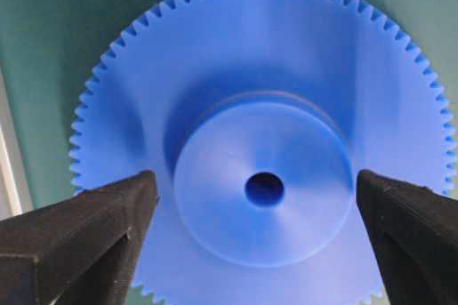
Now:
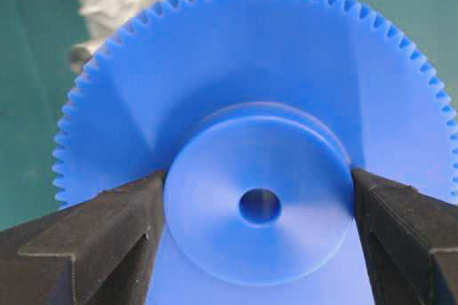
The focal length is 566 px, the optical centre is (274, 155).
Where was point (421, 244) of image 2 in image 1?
on the gripper
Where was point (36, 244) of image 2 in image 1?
on the gripper
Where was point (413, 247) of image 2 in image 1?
on the gripper
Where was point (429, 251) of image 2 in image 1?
on the gripper
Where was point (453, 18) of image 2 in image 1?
out of view
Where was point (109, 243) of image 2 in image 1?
on the gripper
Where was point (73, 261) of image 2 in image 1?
on the gripper
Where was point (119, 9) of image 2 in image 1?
out of view
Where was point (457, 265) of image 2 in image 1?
on the gripper
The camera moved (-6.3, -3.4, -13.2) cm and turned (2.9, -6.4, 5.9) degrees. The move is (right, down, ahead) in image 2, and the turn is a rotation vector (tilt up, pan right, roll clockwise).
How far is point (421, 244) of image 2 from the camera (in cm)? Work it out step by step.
Same point in image 1: it moves with the camera, so can't triangulate
Estimated depth ≈ 10.5 cm
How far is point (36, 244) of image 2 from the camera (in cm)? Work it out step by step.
Same point in image 1: it moves with the camera, so can't triangulate
Estimated depth ≈ 10.3 cm
